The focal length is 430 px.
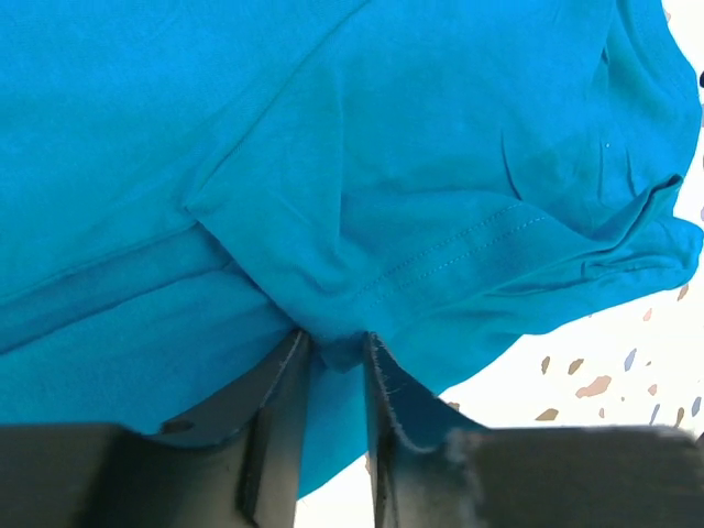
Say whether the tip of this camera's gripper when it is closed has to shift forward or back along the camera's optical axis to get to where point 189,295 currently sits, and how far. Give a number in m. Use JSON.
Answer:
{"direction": "back", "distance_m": 0.019}

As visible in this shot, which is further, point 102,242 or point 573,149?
point 573,149

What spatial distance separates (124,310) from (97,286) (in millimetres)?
11

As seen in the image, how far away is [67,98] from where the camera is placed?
0.351 ft

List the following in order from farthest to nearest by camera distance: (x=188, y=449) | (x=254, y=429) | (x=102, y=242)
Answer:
(x=102, y=242), (x=254, y=429), (x=188, y=449)

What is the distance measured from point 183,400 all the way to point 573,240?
137mm

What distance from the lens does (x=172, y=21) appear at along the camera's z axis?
114 millimetres

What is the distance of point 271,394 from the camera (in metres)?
0.090

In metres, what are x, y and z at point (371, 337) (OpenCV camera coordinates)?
(0.004, 0.022, 0.135)

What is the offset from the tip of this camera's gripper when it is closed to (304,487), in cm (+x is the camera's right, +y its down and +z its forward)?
(-1.3, 5.9, 1.3)

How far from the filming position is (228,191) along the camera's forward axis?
127 mm

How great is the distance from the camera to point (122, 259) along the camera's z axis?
12.4cm

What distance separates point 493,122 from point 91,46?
0.454 ft

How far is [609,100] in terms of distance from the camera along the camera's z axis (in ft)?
0.678

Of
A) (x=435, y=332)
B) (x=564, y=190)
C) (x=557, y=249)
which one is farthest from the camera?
(x=564, y=190)

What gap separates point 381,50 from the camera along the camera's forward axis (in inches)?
5.59

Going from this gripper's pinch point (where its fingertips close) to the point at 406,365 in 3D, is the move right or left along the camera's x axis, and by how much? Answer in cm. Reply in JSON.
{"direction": "right", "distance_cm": 2.8}

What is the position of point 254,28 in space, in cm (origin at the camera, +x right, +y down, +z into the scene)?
(-3.0, -6.9, 12.2)

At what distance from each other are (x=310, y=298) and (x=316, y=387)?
0.123 feet

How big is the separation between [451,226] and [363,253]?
0.032 meters

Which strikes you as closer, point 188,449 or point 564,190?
point 188,449

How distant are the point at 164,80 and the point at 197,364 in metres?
0.085

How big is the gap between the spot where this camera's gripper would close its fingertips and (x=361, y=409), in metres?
0.037

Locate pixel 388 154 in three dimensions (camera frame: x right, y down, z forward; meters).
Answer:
(0.011, -0.041, 0.155)

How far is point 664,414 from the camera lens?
291 mm

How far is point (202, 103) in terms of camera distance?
0.390 feet
